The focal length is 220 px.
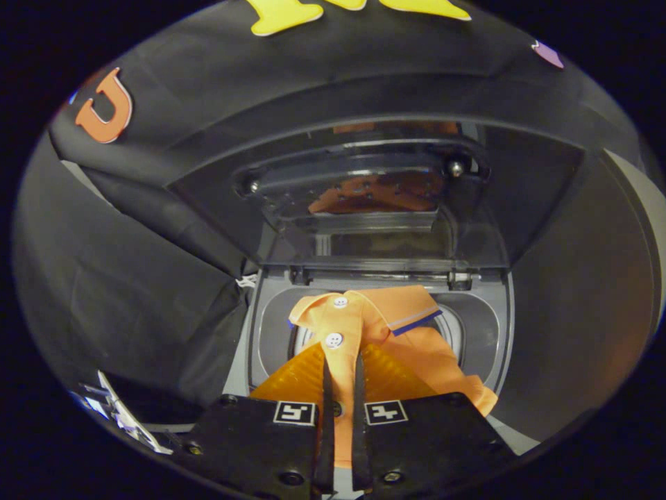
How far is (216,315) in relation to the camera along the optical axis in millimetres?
1100

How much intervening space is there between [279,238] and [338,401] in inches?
7.21

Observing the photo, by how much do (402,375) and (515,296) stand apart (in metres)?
0.17

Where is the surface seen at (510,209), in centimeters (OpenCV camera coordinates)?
(12.9, -3.5, 12.2)

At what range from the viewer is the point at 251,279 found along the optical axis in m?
1.14

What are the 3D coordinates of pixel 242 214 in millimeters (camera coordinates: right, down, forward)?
(-86, -39, 198)

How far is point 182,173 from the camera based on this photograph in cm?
15.3

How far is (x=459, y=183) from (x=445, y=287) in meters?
0.14

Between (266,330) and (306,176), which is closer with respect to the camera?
(306,176)

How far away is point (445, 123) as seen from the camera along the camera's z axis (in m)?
0.09

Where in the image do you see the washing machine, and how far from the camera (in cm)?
(492,340), 17.5 cm

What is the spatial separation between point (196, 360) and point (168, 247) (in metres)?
0.77

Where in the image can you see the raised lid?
(374, 187)

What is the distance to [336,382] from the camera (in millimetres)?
93

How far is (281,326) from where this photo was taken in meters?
0.31

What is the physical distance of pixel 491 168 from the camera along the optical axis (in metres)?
0.10

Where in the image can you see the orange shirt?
(374, 326)

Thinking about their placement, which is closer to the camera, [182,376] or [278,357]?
[278,357]

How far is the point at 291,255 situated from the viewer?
25.9 cm

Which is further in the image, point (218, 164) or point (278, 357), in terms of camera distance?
point (278, 357)
